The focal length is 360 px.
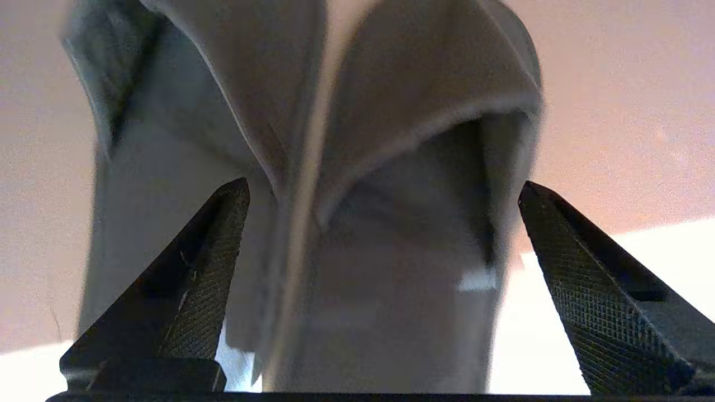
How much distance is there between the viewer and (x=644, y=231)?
186 mm

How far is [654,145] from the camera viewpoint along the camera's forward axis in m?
0.204

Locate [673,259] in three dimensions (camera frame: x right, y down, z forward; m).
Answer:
(0.160, 0.030, 0.183)

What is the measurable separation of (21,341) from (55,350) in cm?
1.4

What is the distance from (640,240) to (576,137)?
0.063 meters

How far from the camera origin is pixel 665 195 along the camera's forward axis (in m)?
0.195

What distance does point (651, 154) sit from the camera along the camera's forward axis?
0.662 feet

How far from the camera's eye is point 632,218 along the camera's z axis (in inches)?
7.42

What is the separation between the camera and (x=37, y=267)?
0.156 meters

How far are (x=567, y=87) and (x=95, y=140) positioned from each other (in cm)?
26.0

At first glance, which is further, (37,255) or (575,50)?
(575,50)

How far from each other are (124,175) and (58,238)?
0.039 meters

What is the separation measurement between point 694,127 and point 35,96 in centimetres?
36.1

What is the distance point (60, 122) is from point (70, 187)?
0.120ft

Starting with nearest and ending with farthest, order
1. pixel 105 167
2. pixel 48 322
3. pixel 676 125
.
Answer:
pixel 48 322 < pixel 105 167 < pixel 676 125

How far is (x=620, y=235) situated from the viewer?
184mm

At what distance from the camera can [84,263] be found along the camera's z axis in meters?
0.159

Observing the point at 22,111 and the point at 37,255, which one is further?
the point at 22,111

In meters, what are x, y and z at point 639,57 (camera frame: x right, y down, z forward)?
(0.174, -0.089, 0.223)

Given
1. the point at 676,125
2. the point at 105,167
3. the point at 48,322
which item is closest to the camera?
the point at 48,322

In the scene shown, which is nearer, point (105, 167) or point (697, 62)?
point (105, 167)

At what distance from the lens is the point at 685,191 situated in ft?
0.644

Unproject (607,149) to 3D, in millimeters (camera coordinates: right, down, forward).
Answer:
(139, -28, 201)
